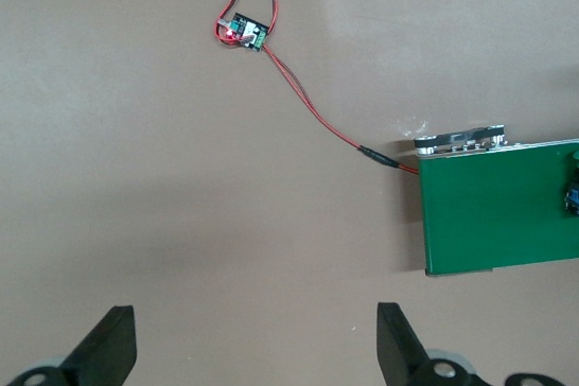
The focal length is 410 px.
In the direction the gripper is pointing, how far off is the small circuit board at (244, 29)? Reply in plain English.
For the fingertips to be even with the small circuit board at (244, 29), the arm must advance 15.5 inches.
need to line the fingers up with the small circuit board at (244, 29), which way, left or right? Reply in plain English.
Horizontally, the small circuit board at (244, 29) is offset from the gripper to the left.
